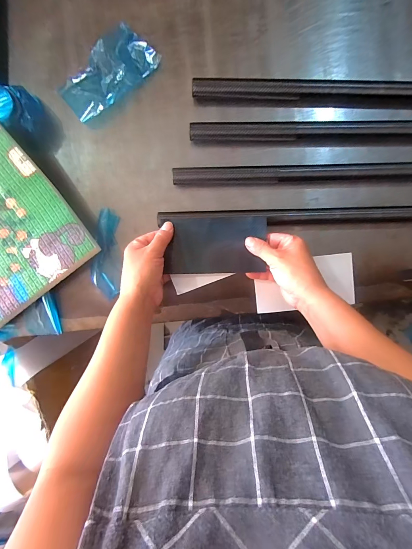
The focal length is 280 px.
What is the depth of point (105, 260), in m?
0.417
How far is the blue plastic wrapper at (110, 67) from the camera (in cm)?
40.1
